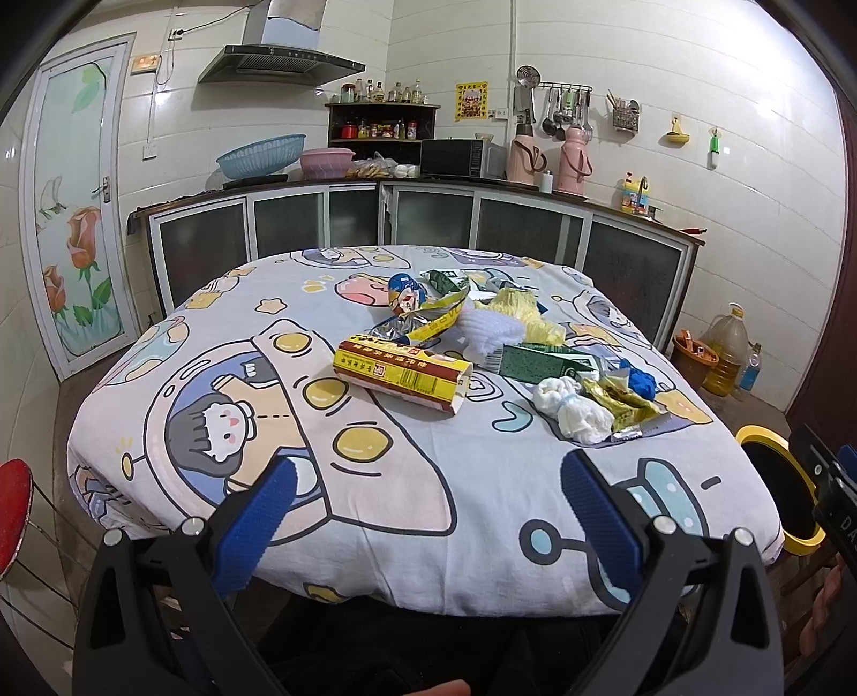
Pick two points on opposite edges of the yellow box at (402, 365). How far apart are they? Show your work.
Actual span: about 4.7 cm
Edges: (394, 395), (409, 345)
Span in pixels = sqrt((409 - 394)^2 + (395 - 345)^2) = 52 px
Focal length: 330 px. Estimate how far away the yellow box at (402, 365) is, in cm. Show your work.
Distance from the camera = focal length * actual span / span in pixels = 330 * 4.7 / 52 = 29.8 cm
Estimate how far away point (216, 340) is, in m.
0.361
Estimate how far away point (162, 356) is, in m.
0.317
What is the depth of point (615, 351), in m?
0.434
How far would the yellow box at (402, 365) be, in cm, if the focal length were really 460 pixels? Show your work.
Distance from the camera = focal length * actual span / span in pixels = 460 * 4.7 / 52 = 41.6 cm
